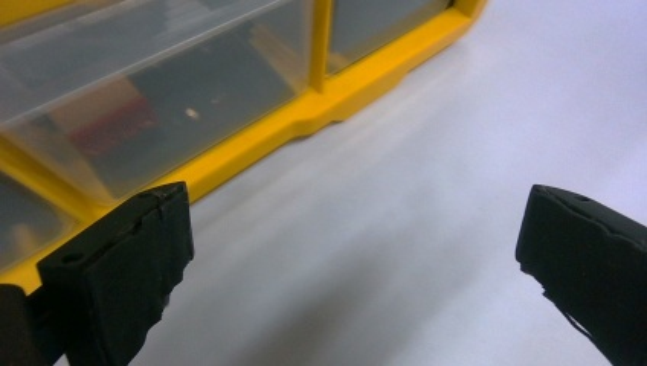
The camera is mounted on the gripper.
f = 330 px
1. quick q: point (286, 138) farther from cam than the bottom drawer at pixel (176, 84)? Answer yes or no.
yes
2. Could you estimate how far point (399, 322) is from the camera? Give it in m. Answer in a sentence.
Point (399, 322) has a depth from the camera of 0.150 metres.
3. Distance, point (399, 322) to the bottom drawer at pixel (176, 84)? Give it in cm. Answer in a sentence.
As the crow flies, point (399, 322) to the bottom drawer at pixel (176, 84) is 13.4 centimetres.
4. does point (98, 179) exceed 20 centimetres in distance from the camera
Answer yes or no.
no
